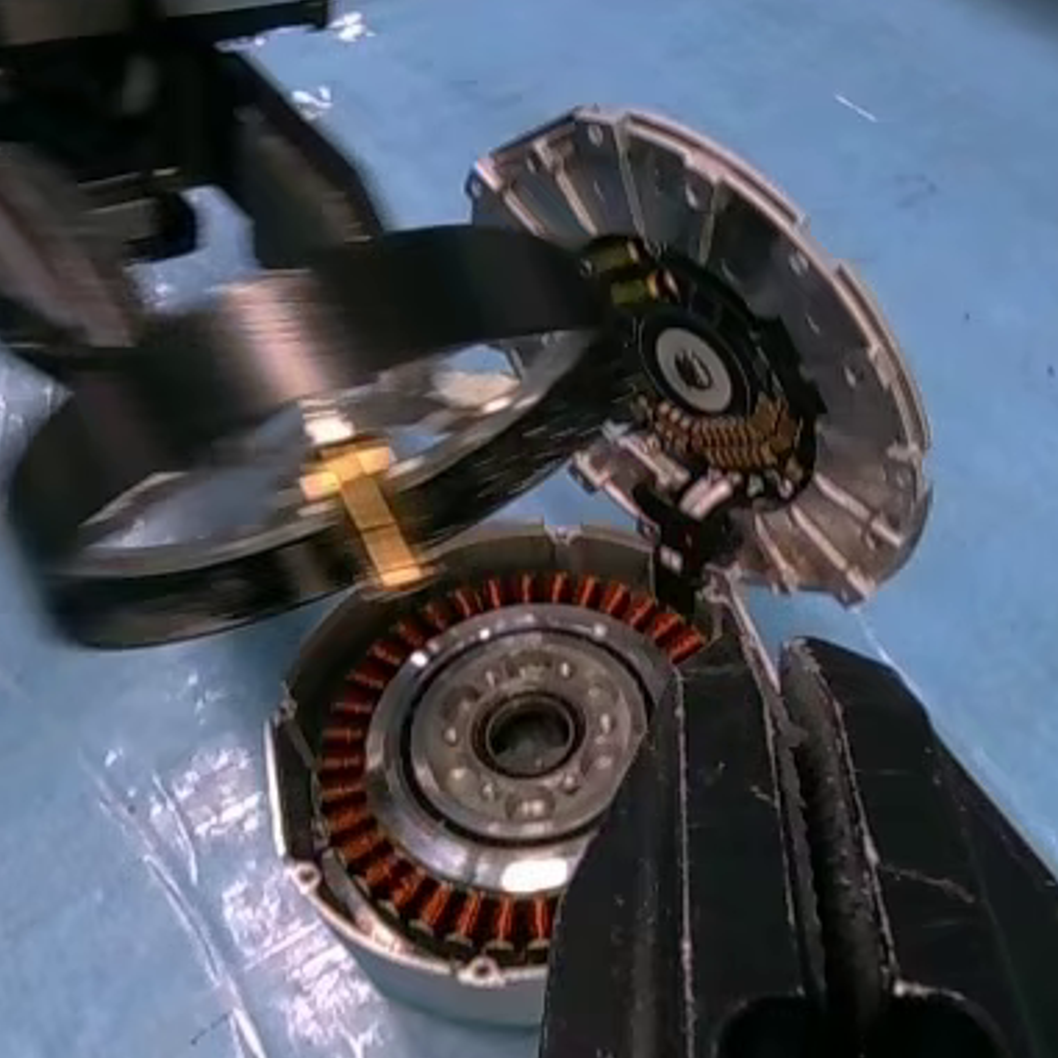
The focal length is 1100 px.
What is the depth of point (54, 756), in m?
0.230
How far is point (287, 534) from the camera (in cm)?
13.5
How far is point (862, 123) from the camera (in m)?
0.386
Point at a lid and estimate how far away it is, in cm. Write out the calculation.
Position in the image: (776, 415)
Opposite edges: (587, 110), (828, 592)
Apparent size = sqrt((828 - 587)^2 + (592 - 110)^2) = 539 px
Physical size ≈ 8.7 cm
Distance from the camera = focal length * physical size / apparent size = 1100 * 8.7 / 539 = 17.8 cm
